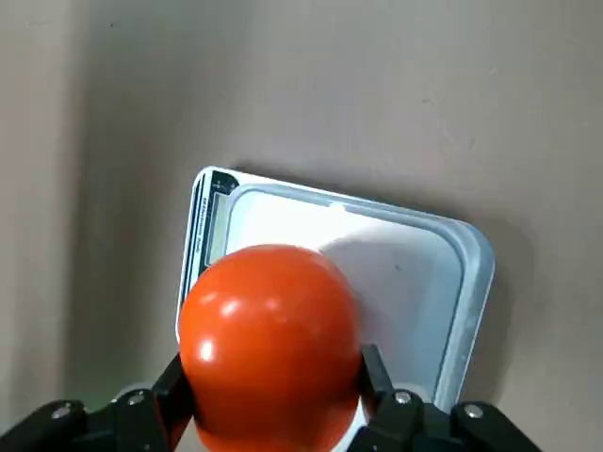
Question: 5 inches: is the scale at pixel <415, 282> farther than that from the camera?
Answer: Yep

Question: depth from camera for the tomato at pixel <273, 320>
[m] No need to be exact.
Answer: 0.11 metres

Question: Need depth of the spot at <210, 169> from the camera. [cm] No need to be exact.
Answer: 26 centimetres

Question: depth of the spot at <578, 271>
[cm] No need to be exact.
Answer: 16 centimetres

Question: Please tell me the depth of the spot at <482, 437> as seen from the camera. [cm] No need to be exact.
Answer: 9 centimetres

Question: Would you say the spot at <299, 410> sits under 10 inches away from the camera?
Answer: Yep

